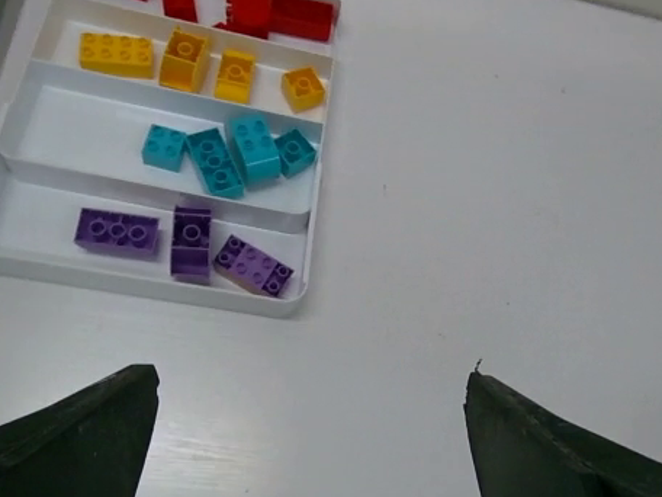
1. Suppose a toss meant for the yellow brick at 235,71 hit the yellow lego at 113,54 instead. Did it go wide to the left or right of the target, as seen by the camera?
Left.
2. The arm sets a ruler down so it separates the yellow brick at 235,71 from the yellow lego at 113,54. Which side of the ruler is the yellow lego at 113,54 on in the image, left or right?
Left.
